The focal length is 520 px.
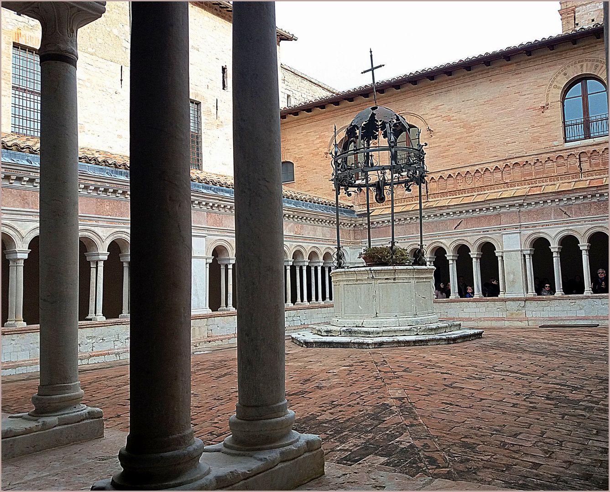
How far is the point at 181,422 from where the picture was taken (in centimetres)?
296

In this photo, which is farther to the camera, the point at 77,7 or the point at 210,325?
the point at 210,325

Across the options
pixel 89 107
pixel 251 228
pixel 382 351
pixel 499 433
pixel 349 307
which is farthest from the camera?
pixel 89 107

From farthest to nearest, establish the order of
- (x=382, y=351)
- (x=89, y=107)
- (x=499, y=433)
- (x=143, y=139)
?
(x=89, y=107) > (x=382, y=351) > (x=499, y=433) > (x=143, y=139)

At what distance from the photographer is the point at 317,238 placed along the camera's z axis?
1883cm

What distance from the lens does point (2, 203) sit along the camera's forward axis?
10430mm

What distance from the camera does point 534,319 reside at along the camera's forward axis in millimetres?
16453

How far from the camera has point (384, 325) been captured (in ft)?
40.6

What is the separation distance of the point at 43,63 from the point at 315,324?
39.5 feet

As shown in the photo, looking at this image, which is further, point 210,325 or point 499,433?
point 210,325

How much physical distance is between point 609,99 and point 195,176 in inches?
520

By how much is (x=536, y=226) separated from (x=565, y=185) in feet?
4.99

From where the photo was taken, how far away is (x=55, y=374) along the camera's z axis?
15.7 feet

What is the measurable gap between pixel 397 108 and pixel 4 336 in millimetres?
17503

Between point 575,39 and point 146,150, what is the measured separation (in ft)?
63.0

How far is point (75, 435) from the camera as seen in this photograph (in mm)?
4625

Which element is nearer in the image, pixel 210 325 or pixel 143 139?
pixel 143 139

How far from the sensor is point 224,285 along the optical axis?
50.5ft

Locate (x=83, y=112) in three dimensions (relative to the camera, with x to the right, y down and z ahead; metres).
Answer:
(-7.67, -4.62, 18.08)

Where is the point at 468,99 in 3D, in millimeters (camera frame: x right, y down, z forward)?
(6480, -5785, 20672)

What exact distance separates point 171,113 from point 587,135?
1884 centimetres

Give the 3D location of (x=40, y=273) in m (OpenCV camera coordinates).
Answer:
(-2.44, 0.26, 4.83)

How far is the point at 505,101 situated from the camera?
19.9m
